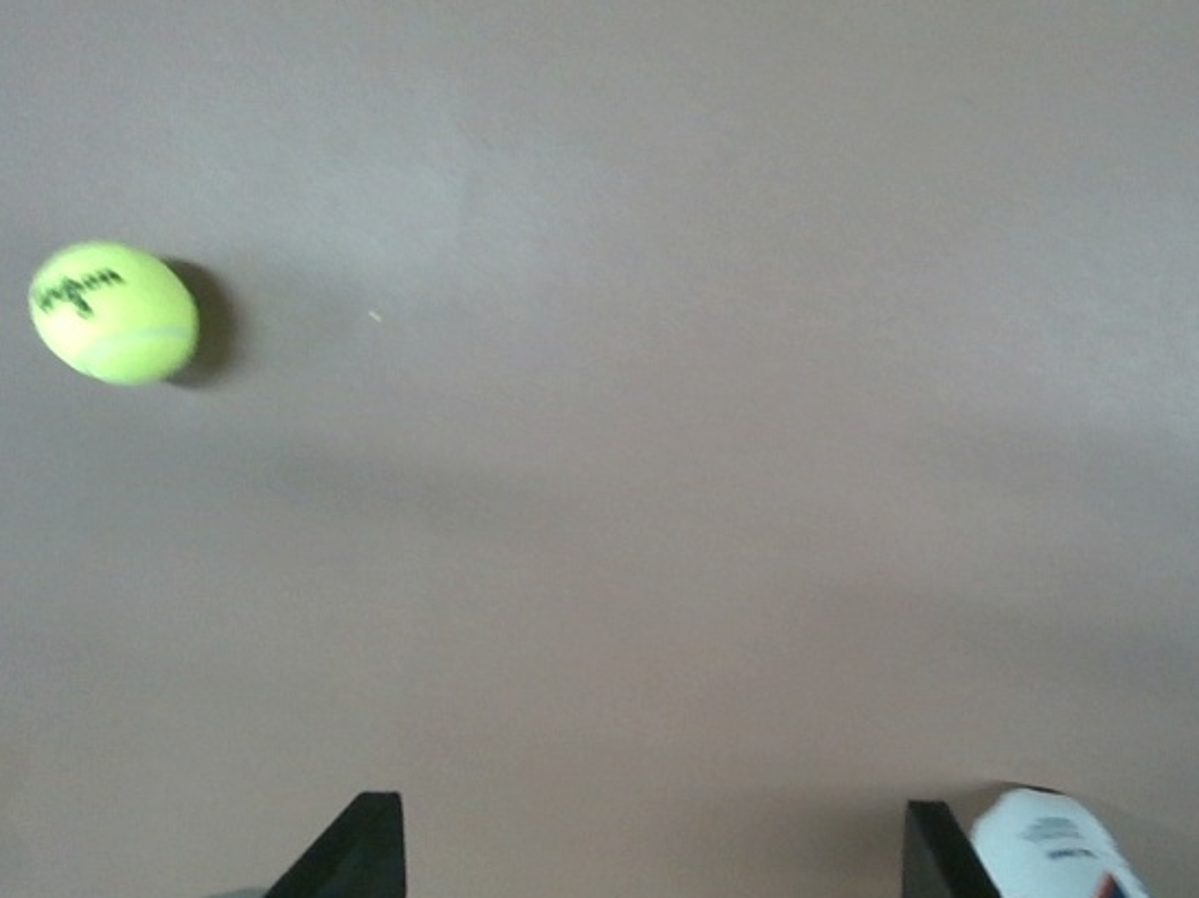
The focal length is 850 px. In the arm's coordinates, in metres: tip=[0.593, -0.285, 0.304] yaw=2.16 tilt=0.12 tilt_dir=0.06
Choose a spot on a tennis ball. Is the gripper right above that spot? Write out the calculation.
Tennis ball: at (115, 314)
Spot straight below the gripper: (724, 532)
Gap right in the picture ≈ -0.288 m
Gap up in the picture ≈ 0.119 m
Picture right, in the arm's axes = (cos(yaw), sin(yaw)) = (cos(2.16), sin(2.16)) = (-0.556, 0.831)
Picture up, in the arm's axes = (-sin(yaw), cos(yaw)) = (-0.831, -0.556)
Move = gap right × picture right + gap up × picture up = -0.288 × (-0.556, 0.831) + 0.119 × (-0.831, -0.556) = (0.061, -0.305) m
New position = tip + move = (0.593, -0.285) + (0.061, -0.305) = (0.654, -0.590) m
Length of the move = √(0.061² + (-0.305)²) = 0.311 m
Lined up (within 0.02 m)? 0.311 ≥ 0.02, so no
